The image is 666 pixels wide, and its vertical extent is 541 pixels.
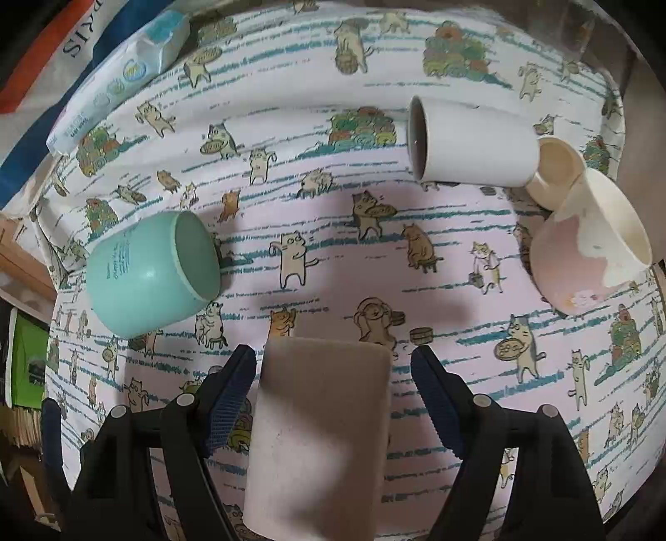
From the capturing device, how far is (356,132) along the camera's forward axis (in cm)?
23.9

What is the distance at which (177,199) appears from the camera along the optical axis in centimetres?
26.7

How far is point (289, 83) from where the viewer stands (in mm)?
171

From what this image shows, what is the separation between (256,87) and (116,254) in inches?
6.96

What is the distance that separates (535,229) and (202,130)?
1.121 feet

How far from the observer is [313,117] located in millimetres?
217

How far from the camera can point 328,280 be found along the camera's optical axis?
7.61 inches

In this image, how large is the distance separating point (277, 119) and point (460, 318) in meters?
0.241

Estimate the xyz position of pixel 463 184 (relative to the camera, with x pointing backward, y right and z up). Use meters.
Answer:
(-0.213, 0.126, 0.094)

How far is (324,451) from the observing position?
85 millimetres

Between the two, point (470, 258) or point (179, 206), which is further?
point (179, 206)

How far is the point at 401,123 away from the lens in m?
0.225

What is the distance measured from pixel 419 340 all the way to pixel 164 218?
19.4 centimetres

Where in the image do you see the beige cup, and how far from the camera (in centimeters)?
(321,441), 8.7 centimeters

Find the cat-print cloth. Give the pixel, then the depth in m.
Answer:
(316, 208), 0.224 m

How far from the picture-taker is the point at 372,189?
222 millimetres

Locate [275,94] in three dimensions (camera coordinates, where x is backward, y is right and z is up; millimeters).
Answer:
(-181, -52, 168)

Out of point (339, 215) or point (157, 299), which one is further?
point (339, 215)

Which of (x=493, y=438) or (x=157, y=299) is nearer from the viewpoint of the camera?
(x=493, y=438)
